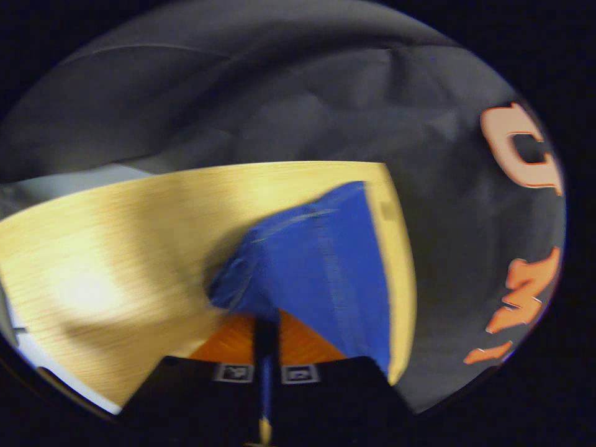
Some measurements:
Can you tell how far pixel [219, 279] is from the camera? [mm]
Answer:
Depth: 135 millimetres.
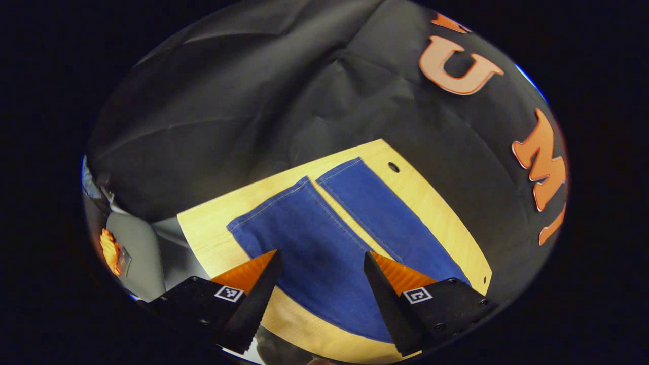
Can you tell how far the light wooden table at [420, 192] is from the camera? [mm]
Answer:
Depth: 552 millimetres.
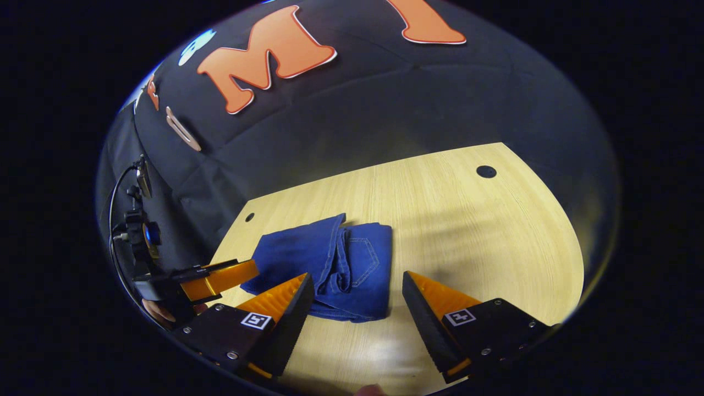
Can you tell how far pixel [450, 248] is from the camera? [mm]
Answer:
Depth: 256 millimetres.
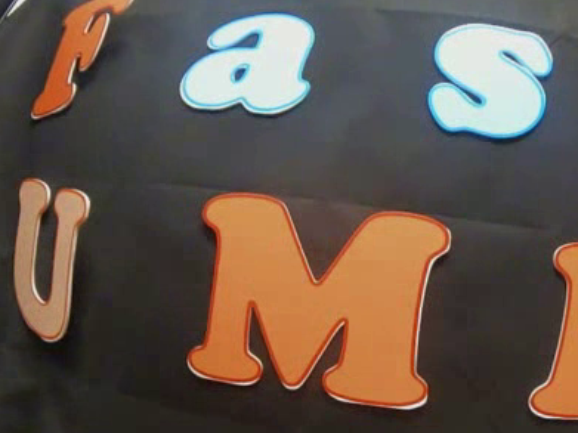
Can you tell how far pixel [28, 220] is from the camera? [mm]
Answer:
Depth: 817 millimetres.
